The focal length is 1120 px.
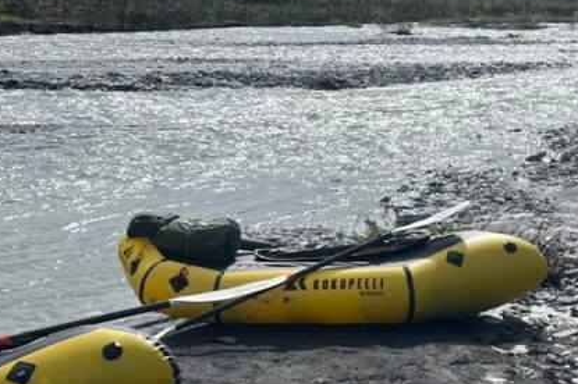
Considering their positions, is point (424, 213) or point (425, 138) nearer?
point (424, 213)

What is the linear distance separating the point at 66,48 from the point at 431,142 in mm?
27362

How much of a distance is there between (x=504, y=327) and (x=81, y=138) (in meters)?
15.6

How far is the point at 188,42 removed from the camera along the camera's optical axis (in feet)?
180

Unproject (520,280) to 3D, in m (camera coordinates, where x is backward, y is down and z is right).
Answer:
(-11.23, 0.89, 2.33)

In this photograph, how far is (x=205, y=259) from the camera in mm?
11872

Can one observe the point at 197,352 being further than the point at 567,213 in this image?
No

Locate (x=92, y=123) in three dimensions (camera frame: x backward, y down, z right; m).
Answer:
(-27.26, -1.66, -4.70)

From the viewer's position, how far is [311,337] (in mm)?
11111

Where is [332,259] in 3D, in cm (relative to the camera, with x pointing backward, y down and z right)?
(-1164, 70, 45)

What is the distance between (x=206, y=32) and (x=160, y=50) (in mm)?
15336

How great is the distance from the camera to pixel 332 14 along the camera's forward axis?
76.2m

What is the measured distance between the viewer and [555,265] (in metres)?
12.5

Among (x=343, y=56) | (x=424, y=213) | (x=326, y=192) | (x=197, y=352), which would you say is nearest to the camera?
(x=197, y=352)

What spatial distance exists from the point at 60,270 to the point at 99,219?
10.1 ft

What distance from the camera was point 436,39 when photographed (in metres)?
59.6

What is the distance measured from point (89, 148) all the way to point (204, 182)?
4.39 meters

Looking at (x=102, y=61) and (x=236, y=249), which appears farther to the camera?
(x=102, y=61)

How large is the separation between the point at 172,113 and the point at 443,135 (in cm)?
765

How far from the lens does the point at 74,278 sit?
45.4 ft

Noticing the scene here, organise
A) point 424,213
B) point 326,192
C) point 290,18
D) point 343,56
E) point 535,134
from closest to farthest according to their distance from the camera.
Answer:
point 424,213 → point 326,192 → point 535,134 → point 343,56 → point 290,18

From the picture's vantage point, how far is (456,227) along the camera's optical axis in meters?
13.9

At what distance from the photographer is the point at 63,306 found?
12.6m
